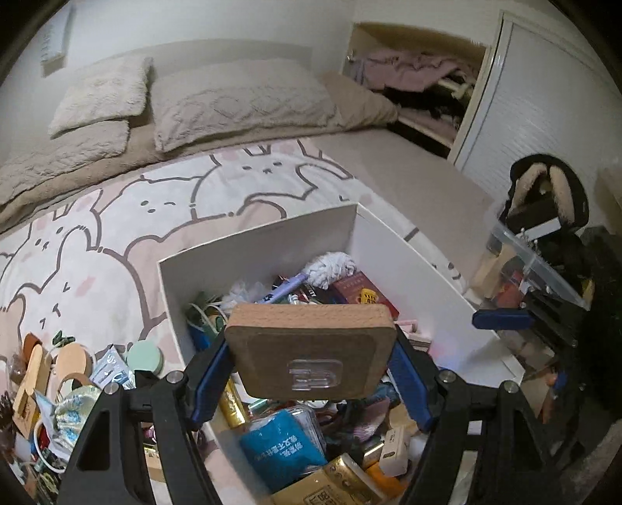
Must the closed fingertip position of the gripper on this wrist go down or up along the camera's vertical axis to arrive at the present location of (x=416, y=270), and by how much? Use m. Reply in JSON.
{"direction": "up", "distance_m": 0.030}

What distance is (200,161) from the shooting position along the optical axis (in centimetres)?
57.0

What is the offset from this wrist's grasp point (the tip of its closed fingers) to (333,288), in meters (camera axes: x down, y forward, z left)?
(-0.003, 0.202, -0.035)

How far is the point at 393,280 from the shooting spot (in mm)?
310

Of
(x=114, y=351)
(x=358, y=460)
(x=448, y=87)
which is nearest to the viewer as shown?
(x=358, y=460)

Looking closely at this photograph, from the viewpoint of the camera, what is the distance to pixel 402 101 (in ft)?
3.196

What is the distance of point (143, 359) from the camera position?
0.740 feet

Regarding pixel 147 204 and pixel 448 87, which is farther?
pixel 448 87

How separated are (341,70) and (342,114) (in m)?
0.602

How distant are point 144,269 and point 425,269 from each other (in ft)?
1.344

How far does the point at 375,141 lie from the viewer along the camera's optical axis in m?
0.843

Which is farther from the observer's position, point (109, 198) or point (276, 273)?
point (109, 198)

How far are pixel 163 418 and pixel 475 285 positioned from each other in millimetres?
394

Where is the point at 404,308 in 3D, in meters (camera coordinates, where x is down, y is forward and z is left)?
(0.058, 0.306, -0.131)

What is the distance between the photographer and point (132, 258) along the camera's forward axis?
33.1 cm

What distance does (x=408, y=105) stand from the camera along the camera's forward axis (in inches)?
38.18

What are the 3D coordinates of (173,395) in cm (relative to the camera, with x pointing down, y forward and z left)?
(4.4, 6.3, 4.6)

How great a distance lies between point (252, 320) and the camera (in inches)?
3.85

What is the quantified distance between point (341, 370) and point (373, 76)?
4.460 feet

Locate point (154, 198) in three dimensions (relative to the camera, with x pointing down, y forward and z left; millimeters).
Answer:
(-153, 443, 347)

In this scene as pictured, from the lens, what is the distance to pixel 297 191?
523 mm

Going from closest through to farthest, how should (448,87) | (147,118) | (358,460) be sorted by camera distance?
(358,460) → (147,118) → (448,87)

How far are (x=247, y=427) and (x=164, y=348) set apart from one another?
0.494ft

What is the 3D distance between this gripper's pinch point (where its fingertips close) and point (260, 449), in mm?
143

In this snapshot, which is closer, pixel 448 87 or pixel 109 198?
pixel 109 198

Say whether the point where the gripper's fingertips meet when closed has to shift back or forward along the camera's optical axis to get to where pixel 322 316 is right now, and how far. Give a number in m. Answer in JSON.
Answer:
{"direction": "back", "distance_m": 0.029}

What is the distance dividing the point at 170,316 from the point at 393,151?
0.912 m
